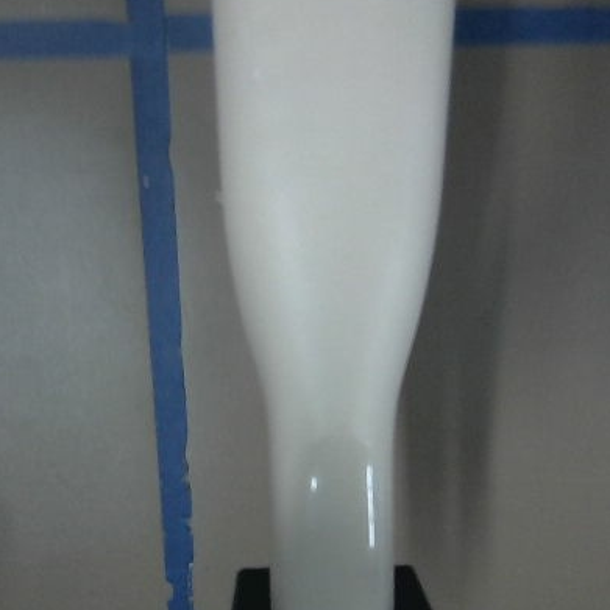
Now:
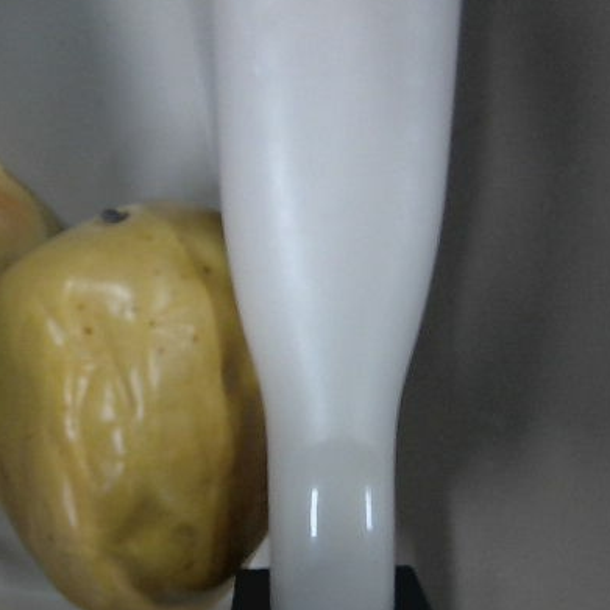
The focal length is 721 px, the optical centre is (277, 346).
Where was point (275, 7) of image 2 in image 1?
moved
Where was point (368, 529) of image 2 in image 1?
moved
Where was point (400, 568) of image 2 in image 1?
on the gripper
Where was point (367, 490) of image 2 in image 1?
moved
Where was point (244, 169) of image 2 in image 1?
moved
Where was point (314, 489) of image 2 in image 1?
moved
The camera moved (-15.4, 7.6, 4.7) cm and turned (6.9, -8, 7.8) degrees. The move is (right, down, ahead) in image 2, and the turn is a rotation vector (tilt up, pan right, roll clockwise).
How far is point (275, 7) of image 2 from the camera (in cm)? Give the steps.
Match in image 1: it moved, so can't triangulate
Estimated depth ≈ 11.5 cm
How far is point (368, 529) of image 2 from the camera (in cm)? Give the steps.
Match in image 1: it moved, so can't triangulate
Estimated depth ≈ 12.7 cm
